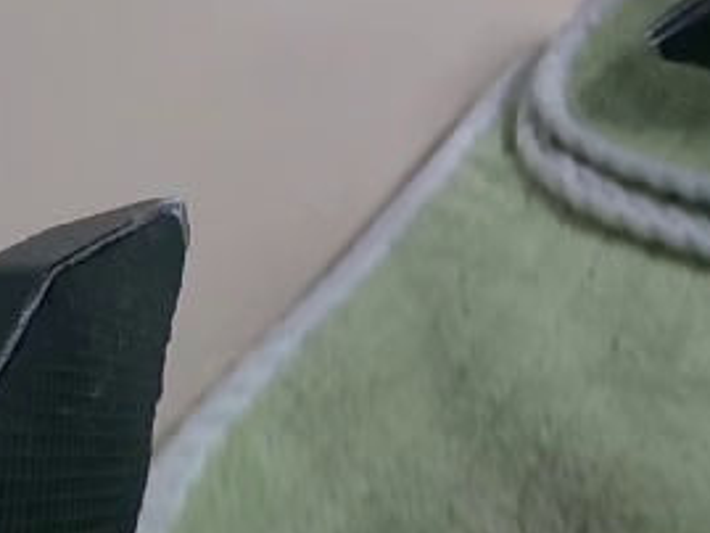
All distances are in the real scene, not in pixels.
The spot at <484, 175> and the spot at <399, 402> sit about 9 centimetres from each other.
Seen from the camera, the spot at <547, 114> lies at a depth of 29 centimetres.
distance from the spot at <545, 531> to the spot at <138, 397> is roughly 12 centimetres
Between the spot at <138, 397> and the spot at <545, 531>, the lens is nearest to the spot at <138, 397>.
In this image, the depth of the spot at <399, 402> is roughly 22 centimetres.
